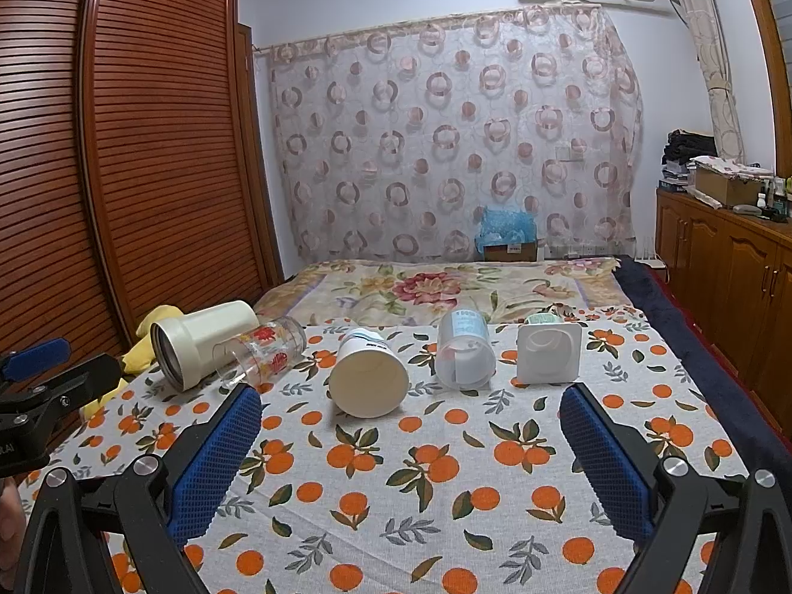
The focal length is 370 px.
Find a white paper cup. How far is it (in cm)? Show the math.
Pixel: (367, 379)
Endpoints: (335, 363), (407, 388)
Span in the image = √((407 - 335)² + (388 - 363)²) = 76 px
Actual span ≈ 6.9 cm
Distance = focal length · actual span / span in the image = 370 · 6.9 / 76 = 33.6 cm
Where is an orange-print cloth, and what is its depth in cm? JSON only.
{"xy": [443, 526], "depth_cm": 20.8}
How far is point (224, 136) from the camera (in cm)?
121.4
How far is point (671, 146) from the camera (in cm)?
167.4
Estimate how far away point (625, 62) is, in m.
1.631
